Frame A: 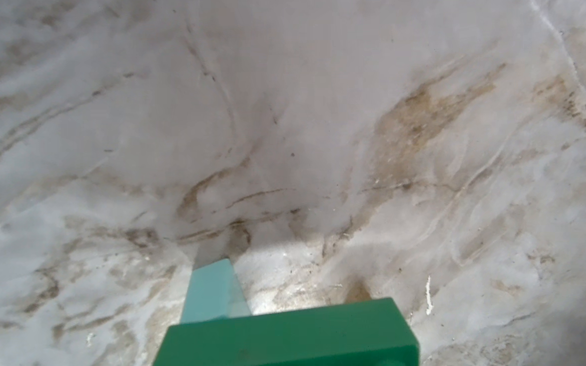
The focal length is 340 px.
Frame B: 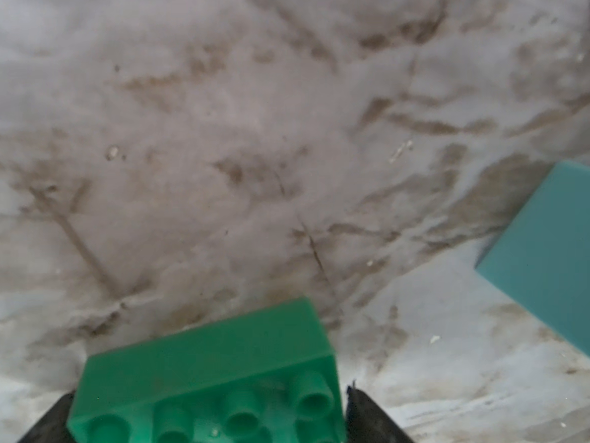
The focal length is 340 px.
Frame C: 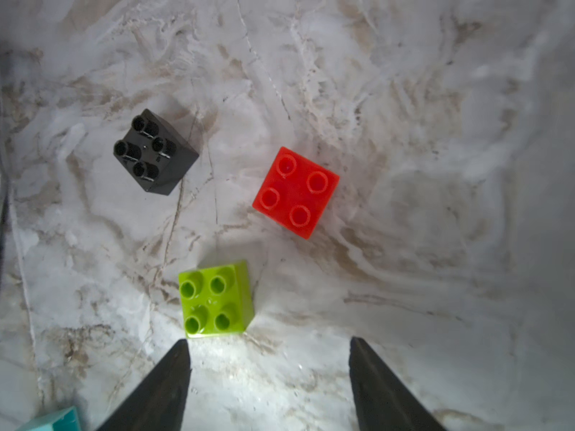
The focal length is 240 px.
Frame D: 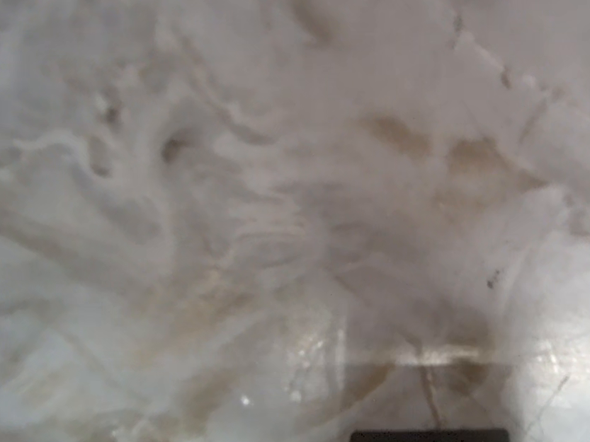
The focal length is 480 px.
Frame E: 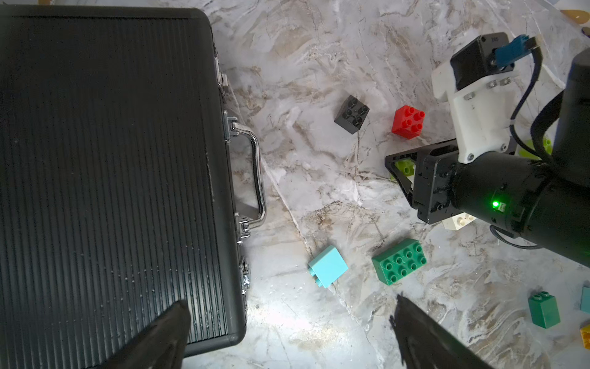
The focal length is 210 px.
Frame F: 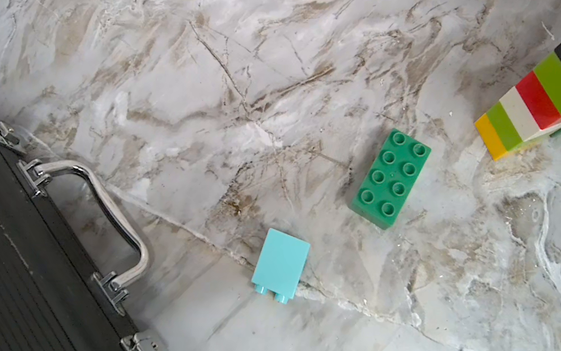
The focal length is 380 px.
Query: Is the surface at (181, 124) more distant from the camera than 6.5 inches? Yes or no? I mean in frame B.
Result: no
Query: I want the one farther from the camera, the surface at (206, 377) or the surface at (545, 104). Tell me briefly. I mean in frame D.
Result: Farther: the surface at (206, 377)
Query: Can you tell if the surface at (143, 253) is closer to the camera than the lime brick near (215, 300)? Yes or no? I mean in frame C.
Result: no
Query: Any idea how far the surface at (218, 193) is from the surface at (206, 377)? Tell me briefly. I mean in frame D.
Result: Roughly 1.4 inches.
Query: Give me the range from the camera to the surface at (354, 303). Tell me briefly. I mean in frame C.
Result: Its depth is about 5.0 inches.
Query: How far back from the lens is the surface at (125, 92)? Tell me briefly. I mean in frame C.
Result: Approximately 6.0 inches.
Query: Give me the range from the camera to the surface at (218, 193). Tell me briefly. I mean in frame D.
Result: 3.3 inches or so.
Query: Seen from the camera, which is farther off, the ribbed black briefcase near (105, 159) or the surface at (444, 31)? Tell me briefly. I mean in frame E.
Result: The farther one is the surface at (444, 31).
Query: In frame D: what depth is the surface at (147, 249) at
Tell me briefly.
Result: Around 3.6 inches.
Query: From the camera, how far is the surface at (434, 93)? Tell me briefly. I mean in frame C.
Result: Maybe 5.0 inches.
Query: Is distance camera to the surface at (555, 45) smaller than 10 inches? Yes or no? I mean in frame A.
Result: yes
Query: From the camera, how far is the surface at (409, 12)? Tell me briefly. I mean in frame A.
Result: The surface at (409, 12) sits about 4.9 inches away.
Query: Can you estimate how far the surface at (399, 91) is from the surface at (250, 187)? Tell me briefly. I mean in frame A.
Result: Best guess: 2.6 inches.
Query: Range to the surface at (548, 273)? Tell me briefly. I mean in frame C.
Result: That's 4.6 inches.
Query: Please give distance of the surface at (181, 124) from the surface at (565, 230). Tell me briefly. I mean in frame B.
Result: It's about 3.5 inches.
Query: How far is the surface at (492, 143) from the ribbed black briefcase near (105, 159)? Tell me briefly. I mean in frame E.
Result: Straight line: 13.5 inches.
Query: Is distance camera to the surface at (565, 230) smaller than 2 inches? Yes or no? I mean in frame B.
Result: no
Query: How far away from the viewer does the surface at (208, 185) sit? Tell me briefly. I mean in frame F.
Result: About 11.9 inches.
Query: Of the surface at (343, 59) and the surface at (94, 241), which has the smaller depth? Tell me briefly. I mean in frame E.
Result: The surface at (94, 241) is nearer.
